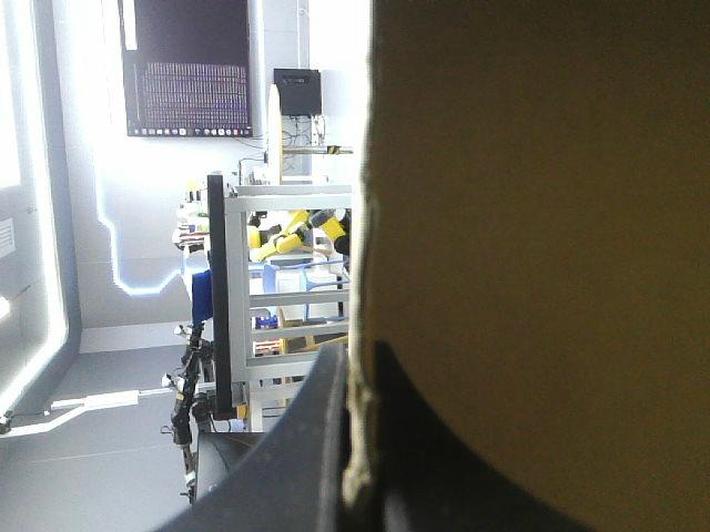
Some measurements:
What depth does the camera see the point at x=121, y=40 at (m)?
Looks like 4.39 m.
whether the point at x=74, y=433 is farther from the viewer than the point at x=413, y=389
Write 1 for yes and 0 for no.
1
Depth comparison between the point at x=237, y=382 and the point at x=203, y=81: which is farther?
The point at x=203, y=81, it's more distant.
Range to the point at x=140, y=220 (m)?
4.73 m from the camera.
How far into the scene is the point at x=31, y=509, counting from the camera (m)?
3.22 m.
